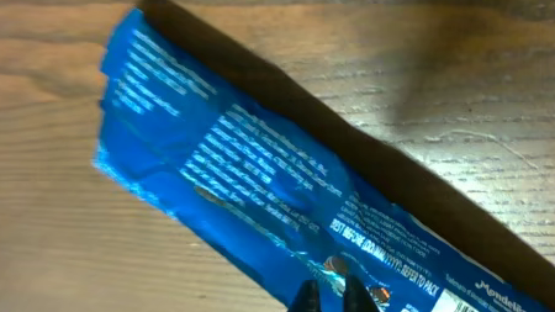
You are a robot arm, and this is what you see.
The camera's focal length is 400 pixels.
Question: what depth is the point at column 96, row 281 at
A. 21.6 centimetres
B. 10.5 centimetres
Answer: A. 21.6 centimetres

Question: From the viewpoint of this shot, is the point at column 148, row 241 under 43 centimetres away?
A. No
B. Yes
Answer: B. Yes

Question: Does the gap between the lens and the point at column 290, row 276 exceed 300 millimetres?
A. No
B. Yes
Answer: A. No

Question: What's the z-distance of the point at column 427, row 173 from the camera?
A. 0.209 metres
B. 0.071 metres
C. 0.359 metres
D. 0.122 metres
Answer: D. 0.122 metres

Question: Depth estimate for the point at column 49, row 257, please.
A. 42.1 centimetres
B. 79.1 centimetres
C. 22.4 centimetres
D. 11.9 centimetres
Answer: C. 22.4 centimetres

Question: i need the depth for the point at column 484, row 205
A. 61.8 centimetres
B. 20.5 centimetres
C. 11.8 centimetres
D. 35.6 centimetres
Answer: C. 11.8 centimetres

